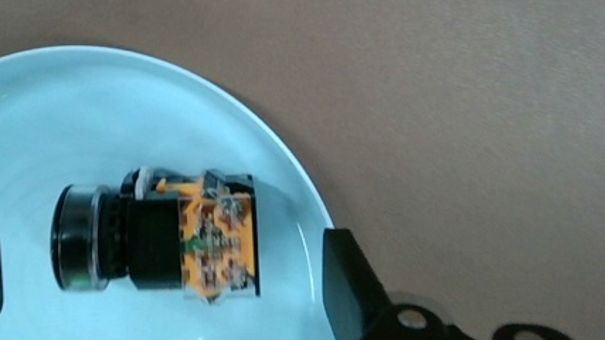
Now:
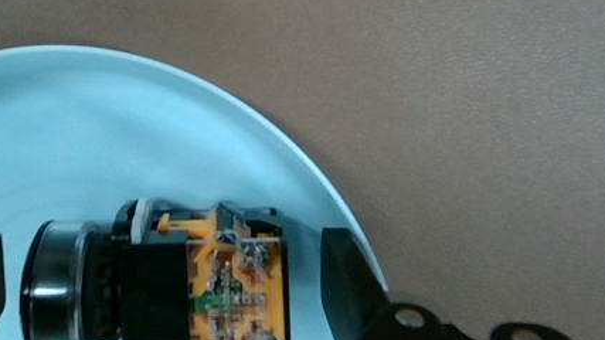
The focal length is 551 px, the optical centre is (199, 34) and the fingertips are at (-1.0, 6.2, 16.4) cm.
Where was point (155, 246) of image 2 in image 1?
[154, 202]
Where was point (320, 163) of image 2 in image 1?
[289, 139]
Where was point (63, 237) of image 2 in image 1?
[82, 197]
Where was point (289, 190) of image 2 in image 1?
[262, 161]
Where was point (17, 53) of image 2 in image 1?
[43, 52]
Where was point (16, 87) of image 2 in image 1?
[41, 78]
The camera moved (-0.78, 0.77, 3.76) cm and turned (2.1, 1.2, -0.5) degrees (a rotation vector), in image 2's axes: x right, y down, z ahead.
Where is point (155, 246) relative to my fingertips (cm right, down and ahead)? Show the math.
Same point in image 1: (154, 202)
Lens distortion: small
Corrected for the turn = (154, 202) rotated by (-2.1, -1.2, 0.5) degrees = (140, 224)
Parallax in y = 224 - 246 = -22 px
Pixels from centre = 224 - 34 = 190 px
Depth = (focal length * move down - pixels from centre * move ahead) / parallax = (551 * 0.77 - 190 * 3.76) / (-22) = (424.27 - 714.4) / (-22) = -290.13 / (-22) = 13.2 cm
Right of the camera = (x - centre x) * depth / focal length = (155 - 199) * 13.2 / 551 = -1.1 cm
Down from the camera = (y - centre y) * depth / focal length = (246 - 34) * 13.2 / 551 = 5.1 cm
Offset = (right, down, depth) - fingertips = (-1.1, 5.1, 13.2) - (-1.0, 6.2, 16.4) = (-0.1, -1.1, -3.2) cm
Is that point where the fingertips would close? maybe
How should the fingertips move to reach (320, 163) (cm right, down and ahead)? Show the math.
Same point in image 1: (289, 139)
Lens distortion: small
Corrected for the turn = (289, 139) rotated by (-2.1, -1.2, 0.5) degrees = (277, 160)
Parallax in x = 277 - 320 = -43 px
Pixels from centre = 277 - 199 = 78 px
Depth = (focal length * move right - pixels from centre * move ahead) / parallax = (551 * (-0.78) - 78 * 3.76) / (-43) = (-429.78 - 293.28) / (-43) = -723.06 / (-43) = 16.8 cm
Right of the camera = (x - centre x) * depth / focal length = (320 - 199) * 16.8 / 551 = 3.7 cm
Down from the camera = (y - centre y) * depth / focal length = (163 - 34) * 16.8 / 551 = 3.9 cm
Offset = (right, down, depth) - fingertips = (3.7, 3.9, 16.8) - (-1.0, 6.2, 16.4) = (4.7, -2.3, 0.4) cm
Is that point where the fingertips would close? no
